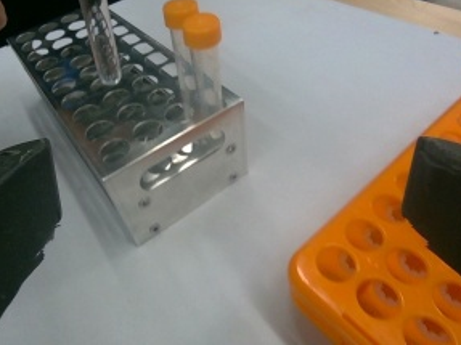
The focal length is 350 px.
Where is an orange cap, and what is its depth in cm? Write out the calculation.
Pixel: (201, 29)
Edge pixels: (183, 31), (220, 31)
Apparent size = 220 - 183 = 37 px
True size: about 2.0 cm
Depth = focal length * true size / apparent size = 350 * 2.0 / 37 = 18.9 cm
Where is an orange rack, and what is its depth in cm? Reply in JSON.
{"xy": [381, 294], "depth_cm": 15.6}
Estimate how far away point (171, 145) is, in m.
0.209
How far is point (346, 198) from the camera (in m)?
0.248
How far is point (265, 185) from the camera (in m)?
0.266
